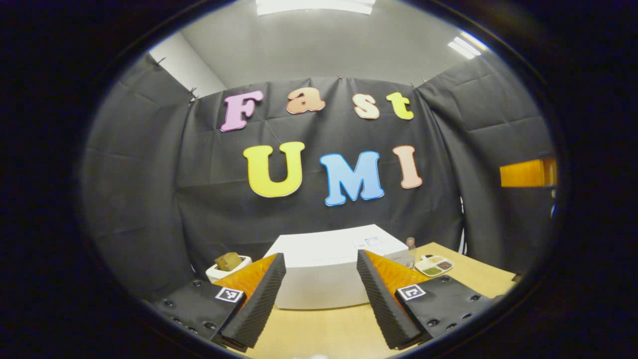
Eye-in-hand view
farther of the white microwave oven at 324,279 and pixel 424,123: pixel 424,123
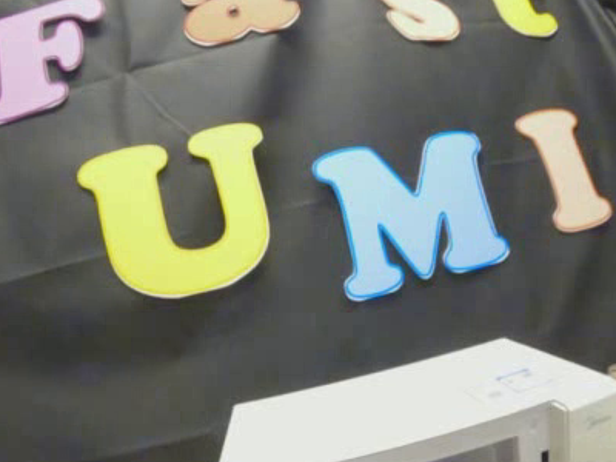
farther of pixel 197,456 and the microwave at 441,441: pixel 197,456
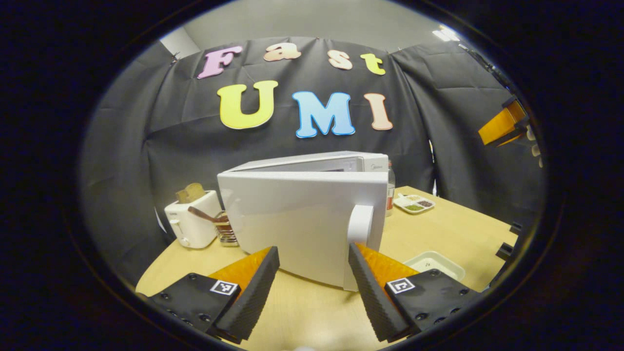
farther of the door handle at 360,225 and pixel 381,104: pixel 381,104
